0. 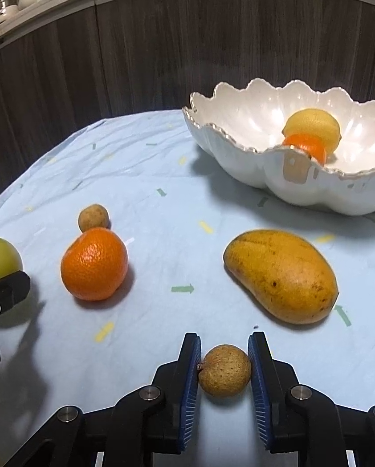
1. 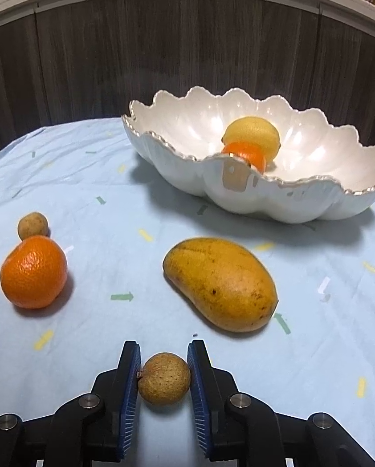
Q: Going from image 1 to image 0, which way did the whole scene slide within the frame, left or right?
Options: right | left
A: right
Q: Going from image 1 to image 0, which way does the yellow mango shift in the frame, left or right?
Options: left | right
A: right
